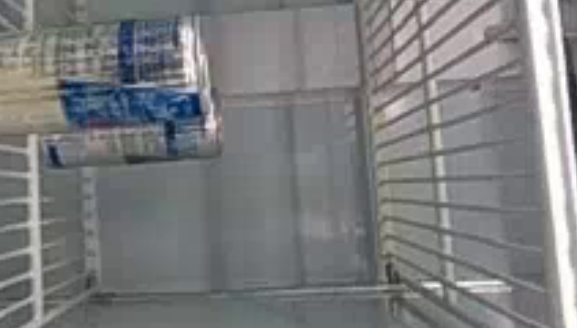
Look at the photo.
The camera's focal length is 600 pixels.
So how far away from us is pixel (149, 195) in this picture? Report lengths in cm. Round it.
58 centimetres.
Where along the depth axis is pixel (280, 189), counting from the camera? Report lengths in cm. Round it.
59 centimetres.
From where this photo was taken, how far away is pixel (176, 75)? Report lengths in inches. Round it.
11 inches.
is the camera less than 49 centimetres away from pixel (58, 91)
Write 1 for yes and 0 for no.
1
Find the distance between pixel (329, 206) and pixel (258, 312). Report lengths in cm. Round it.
16 centimetres.
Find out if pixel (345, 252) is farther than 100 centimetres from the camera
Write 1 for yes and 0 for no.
0
